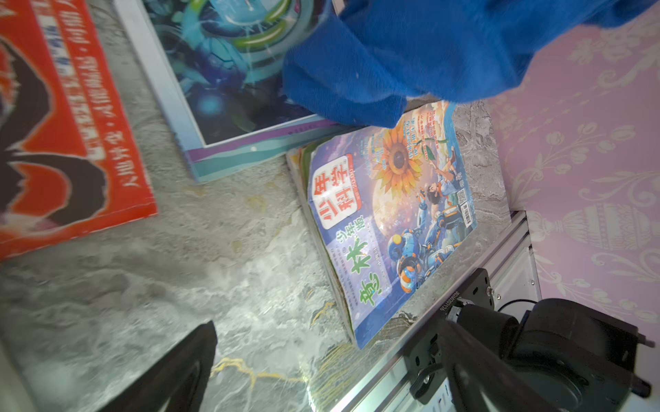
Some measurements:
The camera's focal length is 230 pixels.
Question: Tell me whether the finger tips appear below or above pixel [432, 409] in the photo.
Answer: Above

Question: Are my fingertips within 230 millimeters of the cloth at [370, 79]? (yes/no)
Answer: Yes

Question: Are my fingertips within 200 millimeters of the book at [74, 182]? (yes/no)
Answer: Yes

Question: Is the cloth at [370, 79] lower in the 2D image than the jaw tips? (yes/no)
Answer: No

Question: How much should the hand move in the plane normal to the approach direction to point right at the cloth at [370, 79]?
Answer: Right by 25 millimeters, up by 87 millimeters

